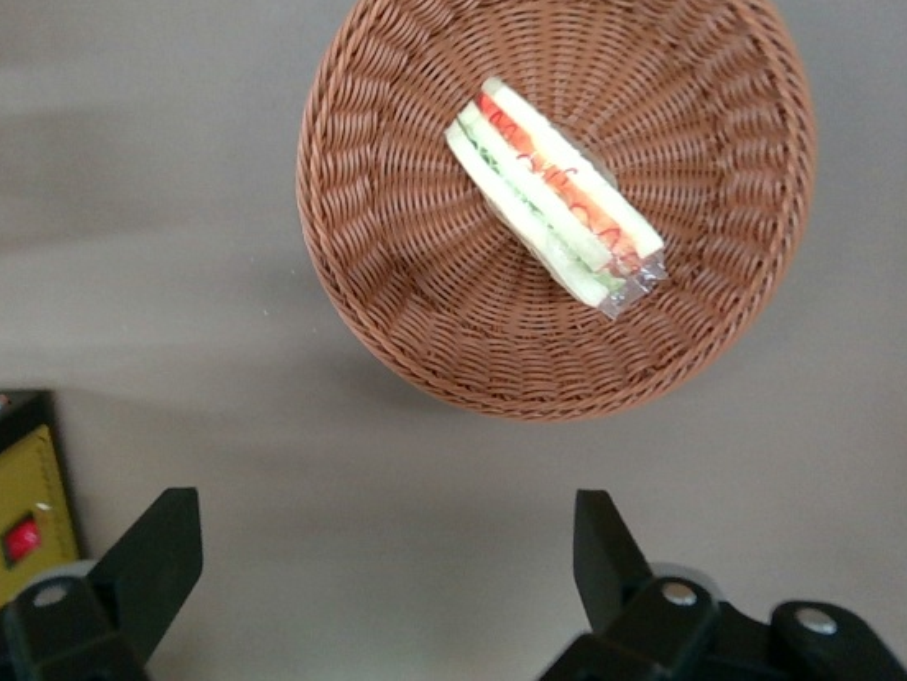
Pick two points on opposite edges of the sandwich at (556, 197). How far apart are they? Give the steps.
True size ≈ 5.2 cm
Edges: (517, 235), (593, 163)
Apparent size = √((593 − 517)² + (235 − 163)²) = 105 px
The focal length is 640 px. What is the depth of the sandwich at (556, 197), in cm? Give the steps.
Distance = focal length × true size / apparent size = 640 × 5.2 / 105 = 31.7 cm
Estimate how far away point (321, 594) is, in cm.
50.5
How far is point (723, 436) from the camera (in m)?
0.457
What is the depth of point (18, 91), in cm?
41.7
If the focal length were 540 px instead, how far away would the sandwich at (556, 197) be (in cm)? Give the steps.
Distance = focal length × true size / apparent size = 540 × 5.2 / 105 = 26.7 cm
